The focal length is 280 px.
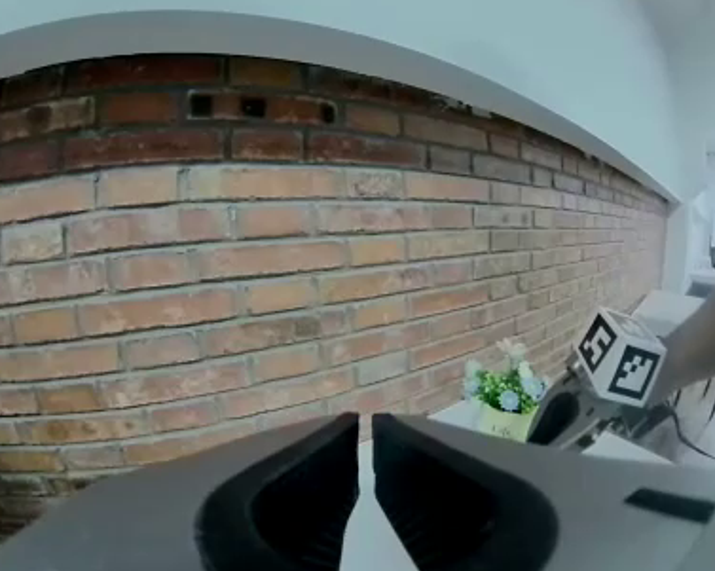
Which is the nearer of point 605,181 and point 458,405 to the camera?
point 458,405

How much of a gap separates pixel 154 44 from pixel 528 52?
63.5 cm

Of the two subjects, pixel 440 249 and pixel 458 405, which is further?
pixel 458 405

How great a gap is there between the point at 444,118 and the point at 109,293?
2.198ft

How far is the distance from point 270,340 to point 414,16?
537 millimetres

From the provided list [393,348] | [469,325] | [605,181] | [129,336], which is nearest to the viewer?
[129,336]

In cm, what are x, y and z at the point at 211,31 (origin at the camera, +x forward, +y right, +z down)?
(24.3, -17.0, -29.6)

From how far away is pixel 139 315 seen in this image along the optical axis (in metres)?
0.35

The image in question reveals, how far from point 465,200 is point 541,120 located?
0.902 feet

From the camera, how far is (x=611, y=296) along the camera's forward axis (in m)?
1.12

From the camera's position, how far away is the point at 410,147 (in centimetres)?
50.2

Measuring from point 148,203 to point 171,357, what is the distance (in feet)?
0.75

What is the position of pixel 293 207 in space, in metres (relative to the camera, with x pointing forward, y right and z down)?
(0.430, -0.101, -0.121)

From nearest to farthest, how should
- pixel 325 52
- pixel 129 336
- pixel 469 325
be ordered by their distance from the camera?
pixel 325 52 < pixel 129 336 < pixel 469 325

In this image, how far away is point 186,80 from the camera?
322 mm

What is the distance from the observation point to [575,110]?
0.52 metres

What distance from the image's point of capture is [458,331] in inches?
25.05

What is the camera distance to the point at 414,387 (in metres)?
0.61

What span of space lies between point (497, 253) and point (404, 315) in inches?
11.96

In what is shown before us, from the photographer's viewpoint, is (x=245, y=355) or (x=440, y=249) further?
(x=440, y=249)

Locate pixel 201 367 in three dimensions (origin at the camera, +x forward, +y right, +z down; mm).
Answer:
(406, -242, 129)

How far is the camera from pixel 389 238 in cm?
51.5

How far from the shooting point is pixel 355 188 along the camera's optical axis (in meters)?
0.47
